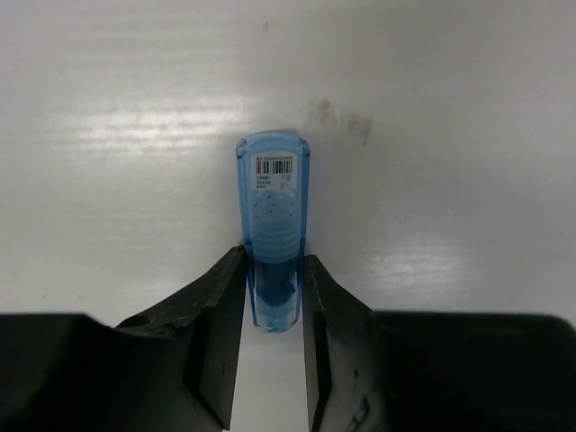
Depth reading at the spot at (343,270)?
154 mm

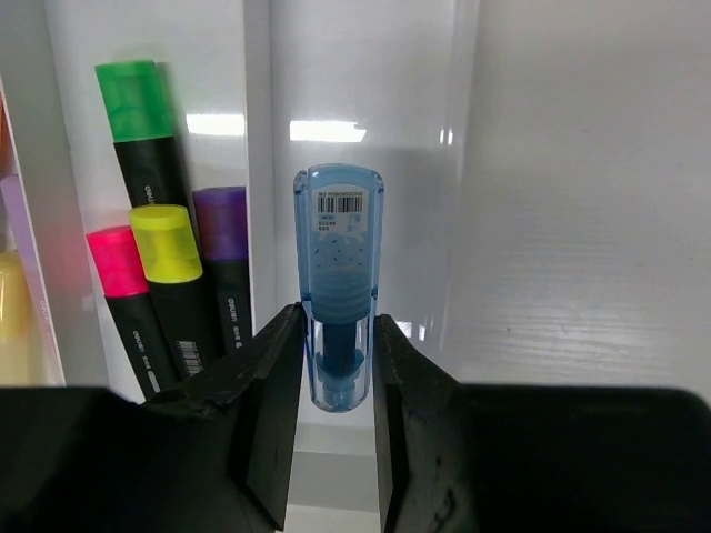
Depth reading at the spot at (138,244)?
192 mm

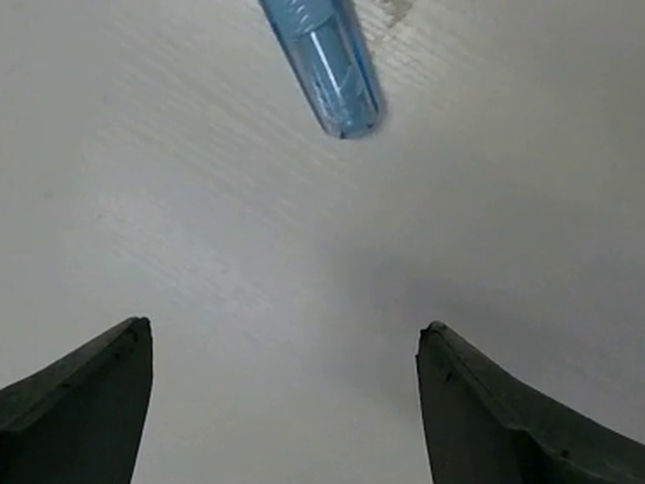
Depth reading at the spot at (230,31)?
232 mm

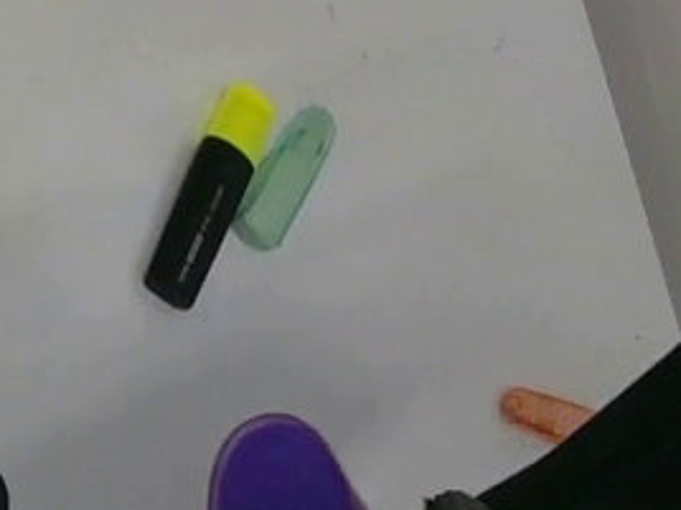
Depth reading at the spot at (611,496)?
150 mm

